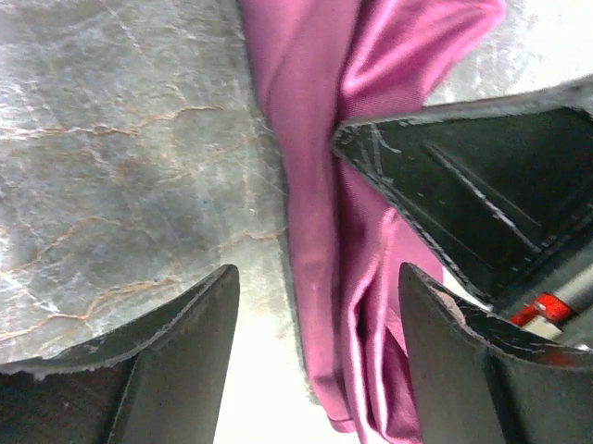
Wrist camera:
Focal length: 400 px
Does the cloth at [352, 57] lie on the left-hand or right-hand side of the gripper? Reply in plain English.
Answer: From what I can see, right.
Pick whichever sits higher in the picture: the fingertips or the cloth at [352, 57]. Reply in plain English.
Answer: The cloth at [352, 57] is higher in the picture.
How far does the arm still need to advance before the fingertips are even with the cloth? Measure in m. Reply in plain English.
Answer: 0.065 m or so.
